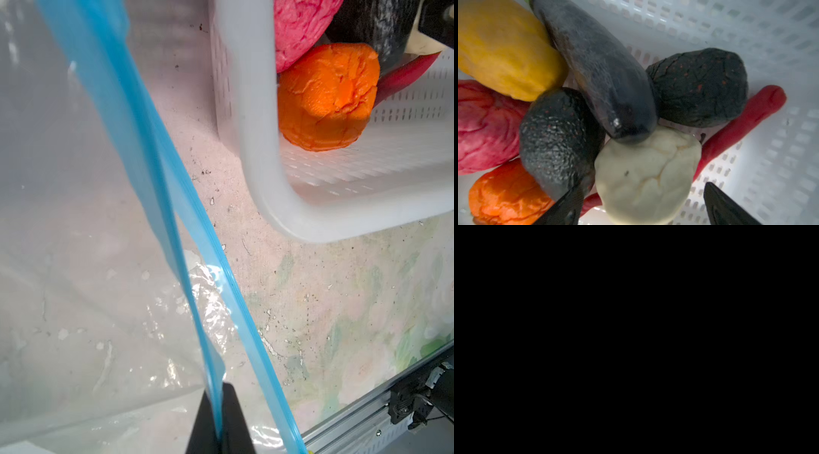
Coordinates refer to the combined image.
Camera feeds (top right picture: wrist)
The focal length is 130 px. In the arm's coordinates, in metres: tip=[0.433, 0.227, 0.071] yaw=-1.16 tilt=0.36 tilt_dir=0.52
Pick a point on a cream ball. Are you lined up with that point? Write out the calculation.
Cream ball: pixel (645, 175)
Going straight down, the gripper lands at: (640, 190)
Gap right in the image ≈ 0.004 m
Gap up in the image ≈ 0.020 m
Image right, in the arm's axes = (cos(yaw), sin(yaw)) = (cos(-1.16), sin(-1.16)) = (0.399, -0.917)
Image up, in the arm's axes = (-sin(yaw), cos(yaw)) = (0.917, 0.399)
Move = gap right × image right + gap up × image up = 0.004 × (0.399, -0.917) + 0.020 × (0.917, 0.399) = (0.020, 0.004) m
Target = tip + move = (0.433, 0.227) + (0.020, 0.004) = (0.453, 0.231) m
Length of the move = √(0.020² + 0.004²) = 0.02040 m
Lined up (within 0.02 m)? 0.02040 ≥ 0.02, so no
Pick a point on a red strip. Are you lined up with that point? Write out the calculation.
Red strip: pixel (741, 125)
Going straight down, the gripper lands at: (640, 190)
Gap right in the image ≈ 0.095 m
Gap up in the image ≈ 0.040 m
Image right, in the arm's axes = (cos(yaw), sin(yaw)) = (cos(-1.16), sin(-1.16)) = (0.399, -0.917)
Image up, in the arm's axes = (-sin(yaw), cos(yaw)) = (0.917, 0.399)
Move = gap right × image right + gap up × image up = 0.095 × (0.399, -0.917) + 0.040 × (0.917, 0.399) = (0.075, -0.071) m
Target = tip + move = (0.433, 0.227) + (0.075, -0.071) = (0.508, 0.156) m
Length of the move = √(0.075² + (-0.071)²) = 0.103 m
Lined up (within 0.02 m)? 0.103 ≥ 0.02, so no
